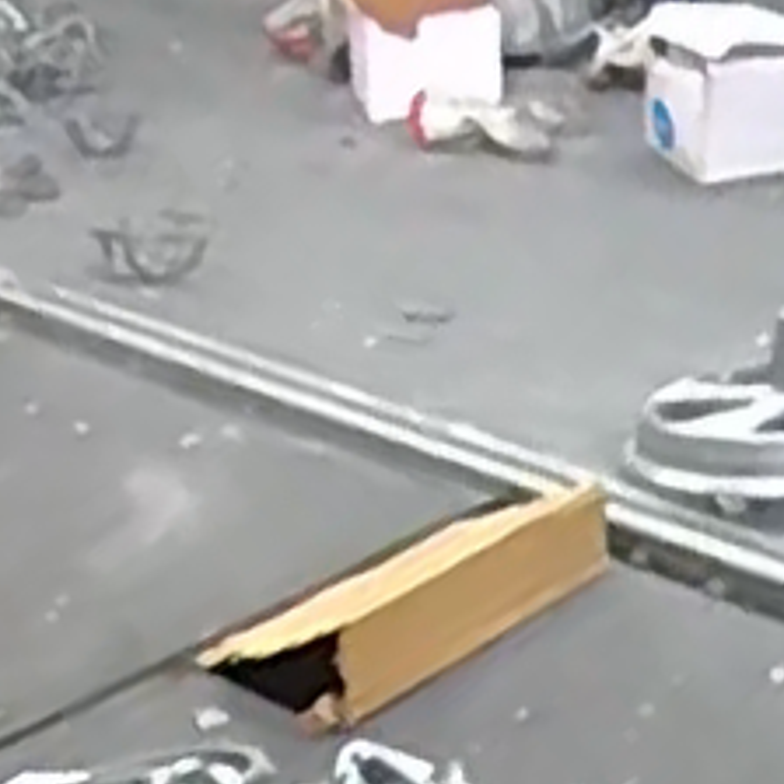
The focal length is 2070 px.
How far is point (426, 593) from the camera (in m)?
1.030
